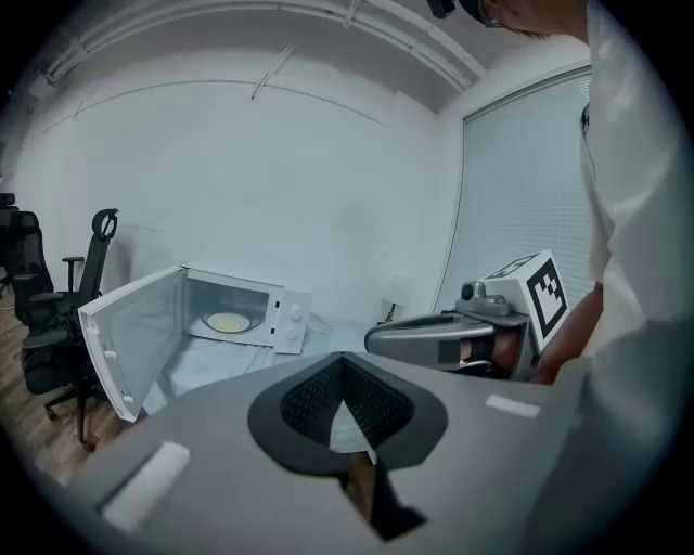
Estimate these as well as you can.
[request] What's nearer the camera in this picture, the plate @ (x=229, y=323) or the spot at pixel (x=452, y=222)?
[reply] The plate @ (x=229, y=323)
